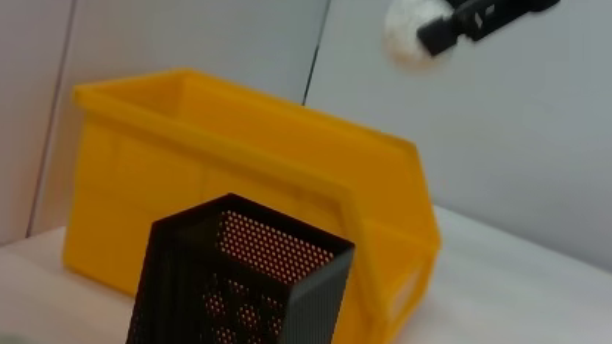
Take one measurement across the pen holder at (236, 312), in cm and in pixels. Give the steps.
Actual size ≈ 9.5 cm
Edge pixels: (135, 294), (332, 337)
Size in pixels = √((332 - 135)² + (337 - 294)²) = 202 px
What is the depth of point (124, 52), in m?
0.64
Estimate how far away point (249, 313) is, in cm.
37.2
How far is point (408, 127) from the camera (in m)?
0.91
